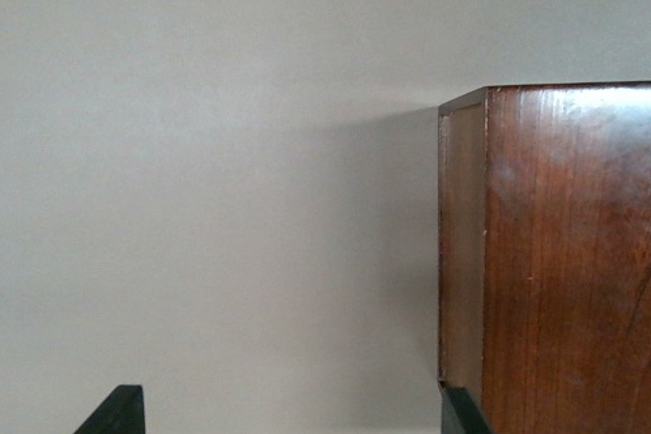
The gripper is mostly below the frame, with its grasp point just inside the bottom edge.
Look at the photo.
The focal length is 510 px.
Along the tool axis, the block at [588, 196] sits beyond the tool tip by nine inches.
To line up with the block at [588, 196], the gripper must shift right.
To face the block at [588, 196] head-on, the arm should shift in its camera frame up.
